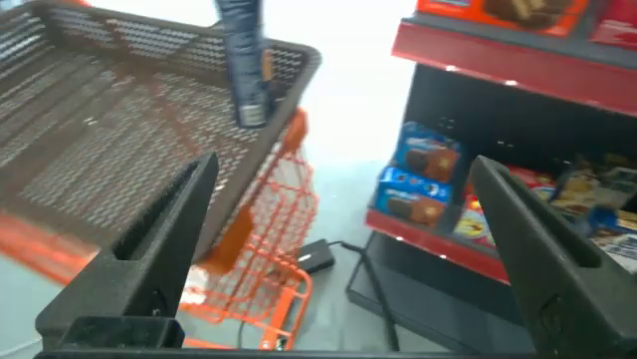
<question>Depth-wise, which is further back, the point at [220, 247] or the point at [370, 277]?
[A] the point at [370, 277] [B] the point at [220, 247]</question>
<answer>A</answer>
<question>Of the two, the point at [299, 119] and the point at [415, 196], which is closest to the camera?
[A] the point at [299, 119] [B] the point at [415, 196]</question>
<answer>A</answer>
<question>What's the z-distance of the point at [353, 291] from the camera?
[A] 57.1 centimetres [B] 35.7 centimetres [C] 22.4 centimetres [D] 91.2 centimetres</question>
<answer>D</answer>
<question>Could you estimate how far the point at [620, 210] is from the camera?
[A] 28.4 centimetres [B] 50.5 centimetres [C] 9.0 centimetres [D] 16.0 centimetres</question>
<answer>B</answer>
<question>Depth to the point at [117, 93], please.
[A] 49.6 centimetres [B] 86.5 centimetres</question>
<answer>A</answer>
